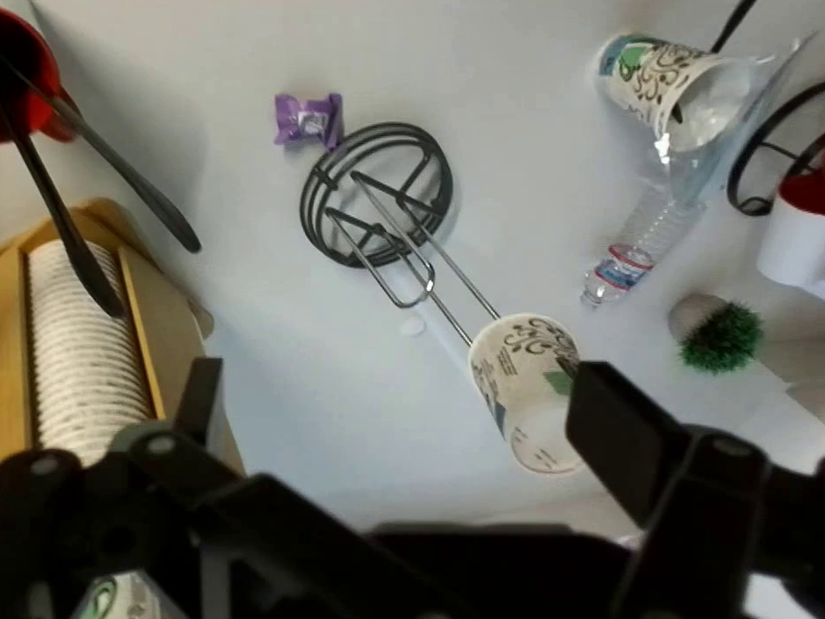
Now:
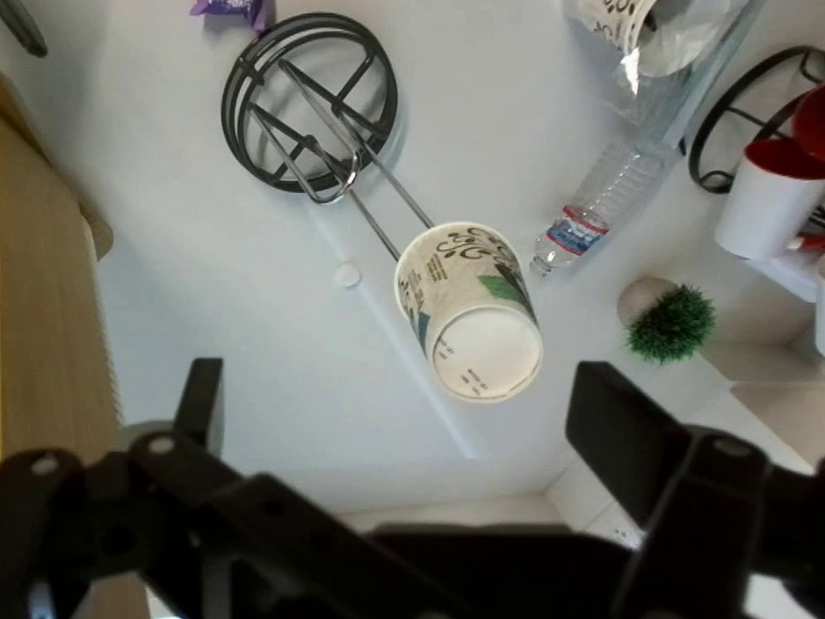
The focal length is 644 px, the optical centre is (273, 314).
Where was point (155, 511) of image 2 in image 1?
on the gripper
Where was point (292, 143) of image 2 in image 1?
[360, 232]
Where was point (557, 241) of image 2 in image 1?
[605, 278]
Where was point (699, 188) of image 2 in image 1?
[739, 213]
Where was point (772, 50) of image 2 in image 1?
[798, 90]
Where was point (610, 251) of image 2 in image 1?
[656, 278]
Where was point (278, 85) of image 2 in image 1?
[345, 186]
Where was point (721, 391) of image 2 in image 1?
[777, 394]
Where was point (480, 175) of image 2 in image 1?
[529, 230]
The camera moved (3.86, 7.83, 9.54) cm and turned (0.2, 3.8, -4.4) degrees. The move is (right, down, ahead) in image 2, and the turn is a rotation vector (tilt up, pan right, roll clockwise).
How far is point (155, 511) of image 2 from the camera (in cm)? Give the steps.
Same point in image 1: it moves with the camera, so can't triangulate
Depth by eye ≈ 11.3 cm
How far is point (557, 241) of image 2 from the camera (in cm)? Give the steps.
Same point in image 1: (605, 278)
Lens distortion: small
With the camera's turn undone = (605, 278) rotated by (-0.2, -3.8, 4.4) degrees = (554, 305)
Disparity in y = 305 - 241 = 64 px
Pixels from centre = 305 - 314 = -9 px
Depth = (focal length · move down - pixels from centre · move ahead) / disparity = (644 · 7.83 - (-9) · 9.54) / 64 = (5042.52 - (-85.86)) / 64 = 5128.38 / 64 = 80.1 cm
